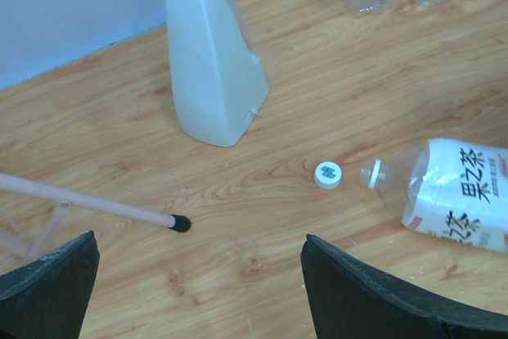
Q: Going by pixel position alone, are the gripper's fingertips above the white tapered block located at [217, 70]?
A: No.
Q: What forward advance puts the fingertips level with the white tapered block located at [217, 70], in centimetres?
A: I'd say 25.4 centimetres.
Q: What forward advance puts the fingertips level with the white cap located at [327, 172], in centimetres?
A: I'd say 20.2 centimetres.
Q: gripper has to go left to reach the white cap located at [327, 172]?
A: No.
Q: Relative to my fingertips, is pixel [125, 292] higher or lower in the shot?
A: Pixel [125, 292] is lower in the shot.
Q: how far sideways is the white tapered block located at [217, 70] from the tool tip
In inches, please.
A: Something like 0.6 inches to the right.
